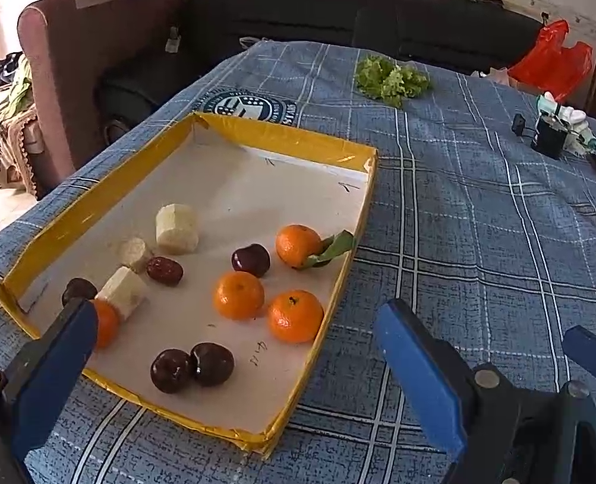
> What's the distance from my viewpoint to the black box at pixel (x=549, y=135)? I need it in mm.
463 millimetres
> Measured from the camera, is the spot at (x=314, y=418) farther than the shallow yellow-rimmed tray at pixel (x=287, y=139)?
Nope
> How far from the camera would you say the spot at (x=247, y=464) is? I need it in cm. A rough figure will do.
19 centimetres
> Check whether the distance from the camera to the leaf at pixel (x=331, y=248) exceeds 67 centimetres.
Nope
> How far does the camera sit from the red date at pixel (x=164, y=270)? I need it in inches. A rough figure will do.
11 inches
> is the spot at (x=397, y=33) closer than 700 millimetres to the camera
Nope
